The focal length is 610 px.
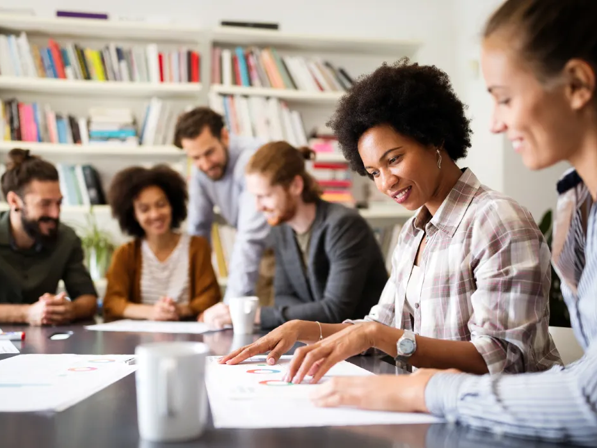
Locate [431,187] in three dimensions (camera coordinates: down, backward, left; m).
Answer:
(-0.08, -1.36, -0.30)

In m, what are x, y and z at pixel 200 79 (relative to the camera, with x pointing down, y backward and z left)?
(-0.84, -3.52, 0.57)

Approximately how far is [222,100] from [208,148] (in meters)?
0.78

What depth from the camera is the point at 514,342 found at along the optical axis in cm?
106

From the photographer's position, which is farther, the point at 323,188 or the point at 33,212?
the point at 323,188

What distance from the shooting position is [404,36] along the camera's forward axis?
3959 mm

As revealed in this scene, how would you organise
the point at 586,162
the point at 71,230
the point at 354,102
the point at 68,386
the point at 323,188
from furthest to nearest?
1. the point at 323,188
2. the point at 71,230
3. the point at 354,102
4. the point at 68,386
5. the point at 586,162

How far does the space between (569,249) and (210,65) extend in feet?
9.73

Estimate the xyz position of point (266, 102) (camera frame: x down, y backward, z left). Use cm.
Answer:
(-73, -362, 19)

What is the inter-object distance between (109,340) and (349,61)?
110 inches

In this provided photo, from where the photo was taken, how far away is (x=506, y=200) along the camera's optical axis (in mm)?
1203

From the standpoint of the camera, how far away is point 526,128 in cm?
80

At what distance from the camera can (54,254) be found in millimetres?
2490

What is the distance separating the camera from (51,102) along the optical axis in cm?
368

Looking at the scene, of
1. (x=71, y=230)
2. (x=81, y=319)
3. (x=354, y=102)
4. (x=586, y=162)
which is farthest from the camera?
(x=71, y=230)

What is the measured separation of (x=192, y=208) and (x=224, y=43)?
3.94 ft

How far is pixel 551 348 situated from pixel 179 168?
2.67 meters

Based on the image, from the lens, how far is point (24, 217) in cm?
242

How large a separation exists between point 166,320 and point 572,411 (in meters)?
1.68

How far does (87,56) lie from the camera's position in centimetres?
351

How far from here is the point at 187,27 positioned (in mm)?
3475

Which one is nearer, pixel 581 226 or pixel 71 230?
pixel 581 226

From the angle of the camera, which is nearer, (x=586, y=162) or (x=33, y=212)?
(x=586, y=162)
